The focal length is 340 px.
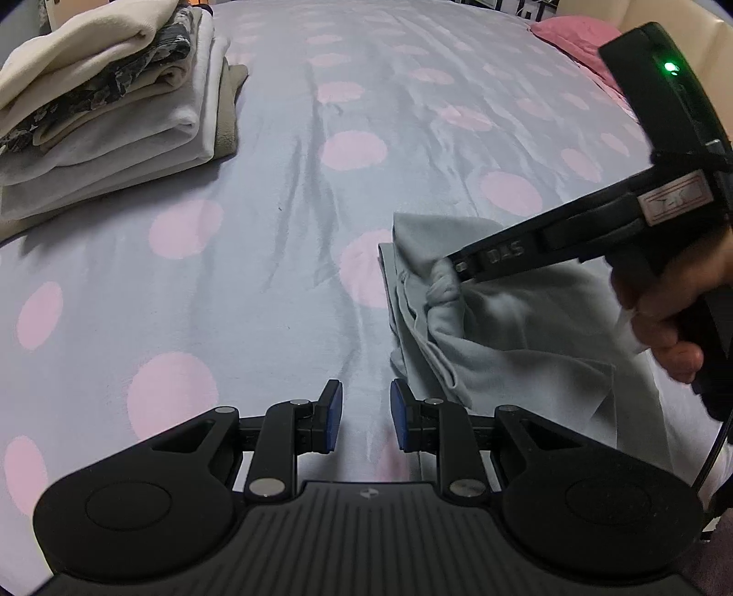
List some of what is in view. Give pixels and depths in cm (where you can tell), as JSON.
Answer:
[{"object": "pink pillow", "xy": [577, 36]}, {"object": "spotted bed", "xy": [284, 220], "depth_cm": 26.8}, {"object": "grey garment", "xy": [512, 321], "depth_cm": 18.6}]

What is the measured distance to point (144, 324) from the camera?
0.701 ft

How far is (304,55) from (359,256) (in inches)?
17.77

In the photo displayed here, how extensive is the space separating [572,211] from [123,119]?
342 mm

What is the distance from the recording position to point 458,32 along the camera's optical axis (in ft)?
2.084

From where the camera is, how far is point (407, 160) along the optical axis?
0.321m

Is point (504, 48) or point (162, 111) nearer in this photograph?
point (162, 111)

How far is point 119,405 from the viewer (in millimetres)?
183

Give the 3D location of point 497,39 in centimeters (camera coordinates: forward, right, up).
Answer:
(66.1, 35.3, 73.3)

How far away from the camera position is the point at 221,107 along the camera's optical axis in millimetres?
289

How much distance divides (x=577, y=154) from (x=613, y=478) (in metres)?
0.491

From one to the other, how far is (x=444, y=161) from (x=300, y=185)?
0.152 metres

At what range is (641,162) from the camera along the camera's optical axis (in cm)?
42.8

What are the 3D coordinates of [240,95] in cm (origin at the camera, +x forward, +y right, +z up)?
(37.3, -17.6, 29.0)

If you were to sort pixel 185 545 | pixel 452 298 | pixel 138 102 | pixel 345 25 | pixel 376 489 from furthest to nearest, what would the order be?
pixel 345 25
pixel 138 102
pixel 452 298
pixel 376 489
pixel 185 545

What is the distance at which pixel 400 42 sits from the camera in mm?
528

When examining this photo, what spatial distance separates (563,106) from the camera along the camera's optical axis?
1.554ft
